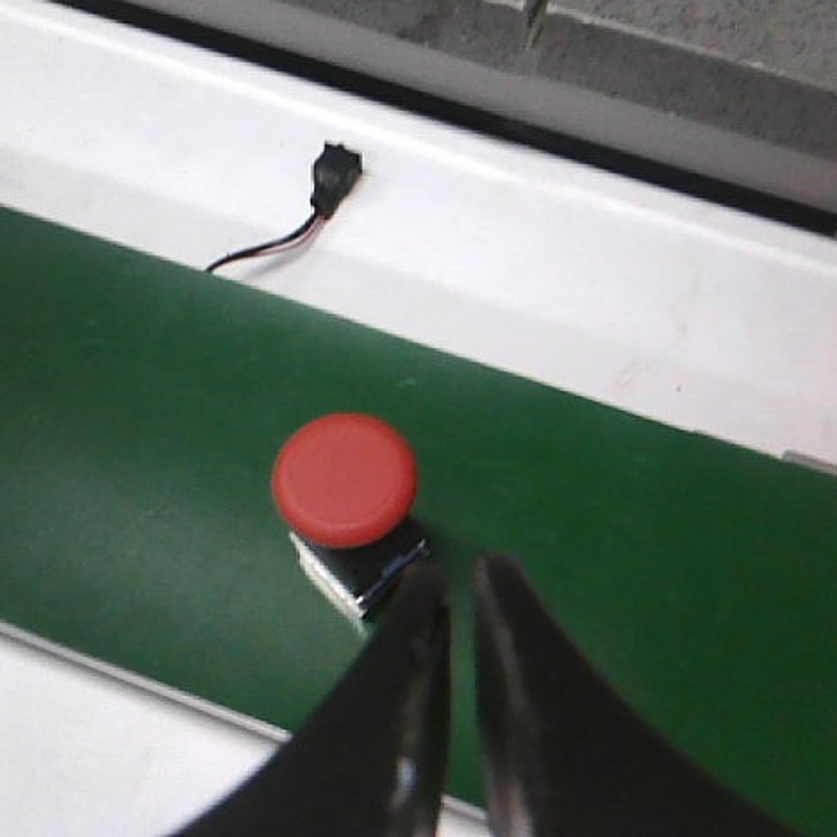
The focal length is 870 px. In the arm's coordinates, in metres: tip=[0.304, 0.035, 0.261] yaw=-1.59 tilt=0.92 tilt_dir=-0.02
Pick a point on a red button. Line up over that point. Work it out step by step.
Red button: at (343, 484)
Where the gripper would land: (480, 800)
Error right in the picture ≈ -0.031 m
Error up in the picture ≈ 0.062 m
Picture right, in the arm's axes = (cos(yaw), sin(yaw)) = (cos(-1.59), sin(-1.59)) = (-0.019, -1.000)
Picture up, in the arm's axes = (-sin(yaw), cos(yaw)) = (1.000, -0.019)
Move = error right × picture right + error up × picture up = -0.031 × (-0.019, -1.000) + 0.062 × (1.000, -0.019) = (0.063, 0.030) m
Goal = tip + move = (0.304, 0.035) + (0.063, 0.030) = (0.367, 0.065) m
Length of the move = √(0.063² + 0.030²) = 0.070 m
Lined up already (within 0.02 m)? 0.070 ≥ 0.02, so no
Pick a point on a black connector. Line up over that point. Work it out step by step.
Black connector: at (339, 166)
Where the gripper would land: (480, 800)
Error right in the picture ≈ -0.059 m
Error up in the picture ≈ 0.297 m
Picture right, in the arm's axes = (cos(yaw), sin(yaw)) = (cos(-1.59), sin(-1.59)) = (-0.019, -1.000)
Picture up, in the arm's axes = (-sin(yaw), cos(yaw)) = (1.000, -0.019)
Move = error right × picture right + error up × picture up = -0.059 × (-0.019, -1.000) + 0.297 × (1.000, -0.019) = (0.298, 0.053) m
Goal = tip + move = (0.304, 0.035) + (0.298, 0.053) = (0.602, 0.088) m
Length of the move = √(0.298² + 0.053²) = 0.303 m
Lined up already (within 0.02 m)? 0.303 ≥ 0.02, so no
